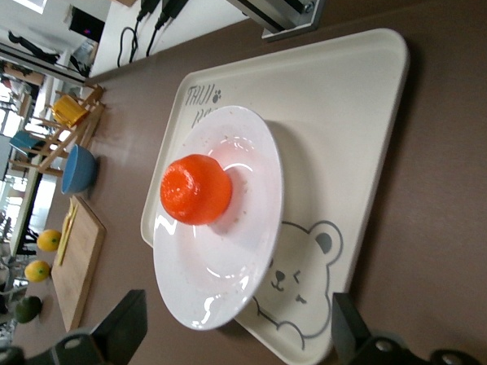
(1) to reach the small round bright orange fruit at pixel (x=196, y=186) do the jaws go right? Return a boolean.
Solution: False
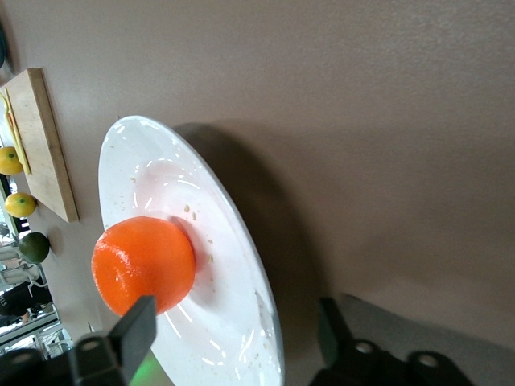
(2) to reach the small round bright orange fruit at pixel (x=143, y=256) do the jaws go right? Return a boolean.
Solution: False
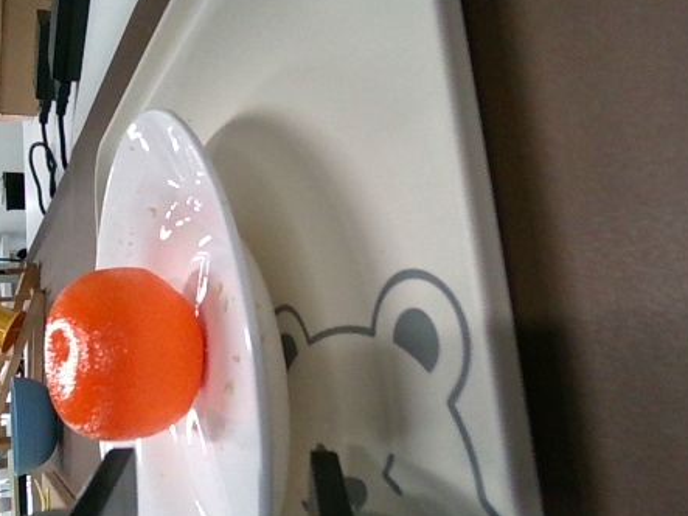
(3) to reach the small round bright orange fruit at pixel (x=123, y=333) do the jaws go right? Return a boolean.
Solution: False
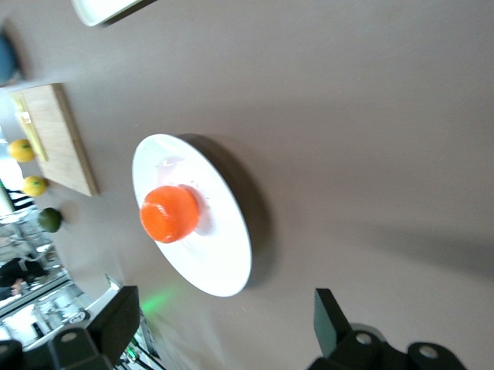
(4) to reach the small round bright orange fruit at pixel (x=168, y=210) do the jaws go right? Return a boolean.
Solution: False
